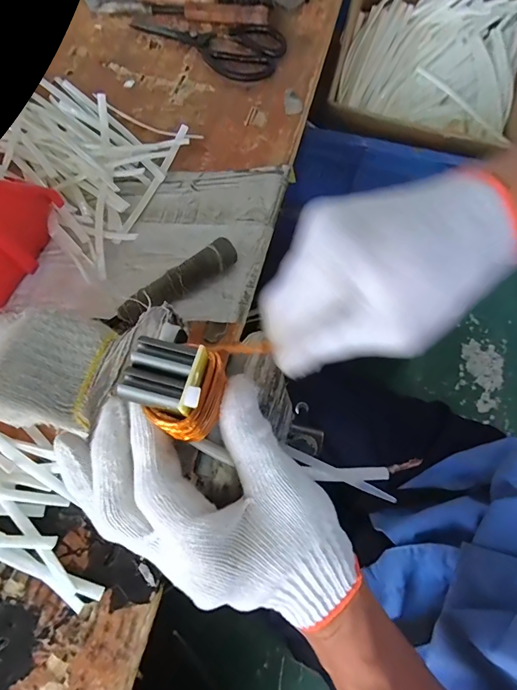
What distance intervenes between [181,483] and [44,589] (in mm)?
211

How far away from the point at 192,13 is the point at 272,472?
2.288ft

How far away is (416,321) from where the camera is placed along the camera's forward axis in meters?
0.19

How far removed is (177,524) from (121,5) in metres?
0.77

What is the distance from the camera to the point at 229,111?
0.51 m

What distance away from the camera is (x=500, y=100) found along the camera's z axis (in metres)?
0.73

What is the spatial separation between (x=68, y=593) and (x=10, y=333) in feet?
0.66

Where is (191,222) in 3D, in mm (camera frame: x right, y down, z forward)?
(-75, -138, 438)

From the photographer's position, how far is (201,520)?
7.21 inches

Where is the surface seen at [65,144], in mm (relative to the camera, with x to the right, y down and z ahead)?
(-222, -230, 446)

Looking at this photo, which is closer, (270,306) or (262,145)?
(270,306)

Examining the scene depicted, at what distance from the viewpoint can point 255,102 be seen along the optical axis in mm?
524

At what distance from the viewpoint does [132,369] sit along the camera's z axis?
18.0cm

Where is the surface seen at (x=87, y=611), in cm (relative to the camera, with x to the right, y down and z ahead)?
(-13.1, 20.4, 29.7)

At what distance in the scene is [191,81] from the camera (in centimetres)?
54.0

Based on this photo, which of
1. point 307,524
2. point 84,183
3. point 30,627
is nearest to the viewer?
point 307,524

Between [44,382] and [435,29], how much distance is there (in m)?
0.99

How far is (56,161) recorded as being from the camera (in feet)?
1.42

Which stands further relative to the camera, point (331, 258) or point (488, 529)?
point (488, 529)

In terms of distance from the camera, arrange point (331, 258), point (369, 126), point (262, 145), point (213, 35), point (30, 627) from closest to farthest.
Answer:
1. point (331, 258)
2. point (30, 627)
3. point (262, 145)
4. point (213, 35)
5. point (369, 126)

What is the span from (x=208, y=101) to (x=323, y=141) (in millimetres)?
215

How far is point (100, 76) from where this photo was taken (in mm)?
550

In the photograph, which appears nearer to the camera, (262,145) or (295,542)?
(295,542)
